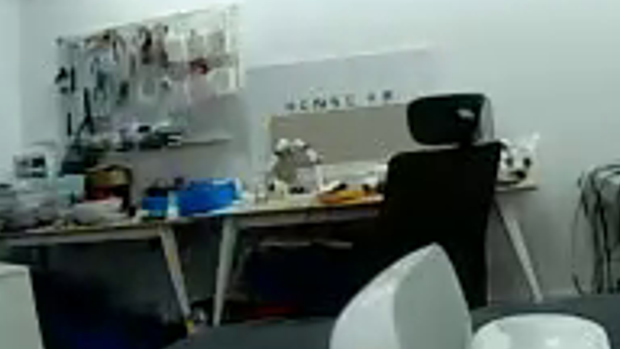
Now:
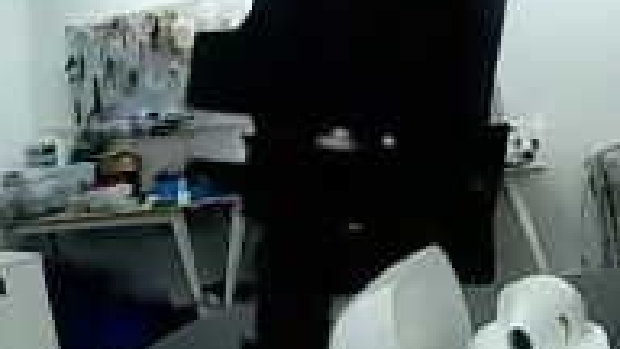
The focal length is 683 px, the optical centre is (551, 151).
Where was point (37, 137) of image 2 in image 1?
[27, 148]
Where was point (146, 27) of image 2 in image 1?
[138, 40]
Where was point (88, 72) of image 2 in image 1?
[79, 84]
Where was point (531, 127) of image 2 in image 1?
[523, 146]
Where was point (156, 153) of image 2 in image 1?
[146, 167]
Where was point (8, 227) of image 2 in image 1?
out of view
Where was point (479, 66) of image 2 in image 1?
moved
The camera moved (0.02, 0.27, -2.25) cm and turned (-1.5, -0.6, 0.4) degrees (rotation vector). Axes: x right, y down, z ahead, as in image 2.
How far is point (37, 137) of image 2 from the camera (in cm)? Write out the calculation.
Same point in image 1: (27, 148)
Lens distortion: too large to triangulate
Depth by eye ~ 300.3 cm
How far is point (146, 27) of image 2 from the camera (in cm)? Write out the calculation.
Same point in image 1: (138, 40)
Lens distortion: too large to triangulate
Depth by eye ~ 300.8 cm
